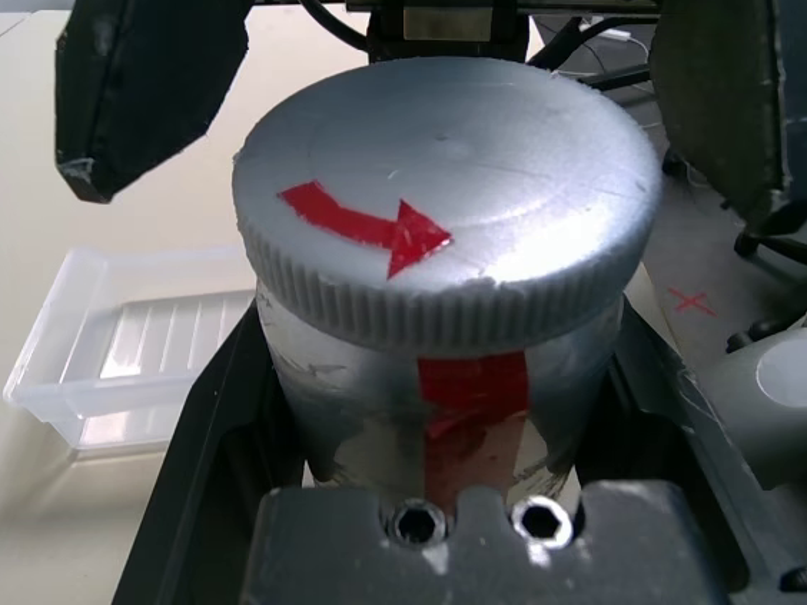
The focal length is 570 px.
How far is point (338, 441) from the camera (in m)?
0.090
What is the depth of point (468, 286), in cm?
6.5
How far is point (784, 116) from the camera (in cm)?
6.3
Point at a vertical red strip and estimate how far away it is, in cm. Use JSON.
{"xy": [480, 396], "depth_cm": 7.5}
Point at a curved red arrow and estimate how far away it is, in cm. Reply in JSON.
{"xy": [412, 236], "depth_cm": 7.1}
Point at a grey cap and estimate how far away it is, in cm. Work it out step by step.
Pixel: (441, 205)
Endpoints: (236, 206), (656, 206)
Size in the image = 656 - 236 = 420 px
True size: about 5.7 cm
Distance = focal length * true size / size in the image = 570 * 5.7 / 420 = 7.7 cm
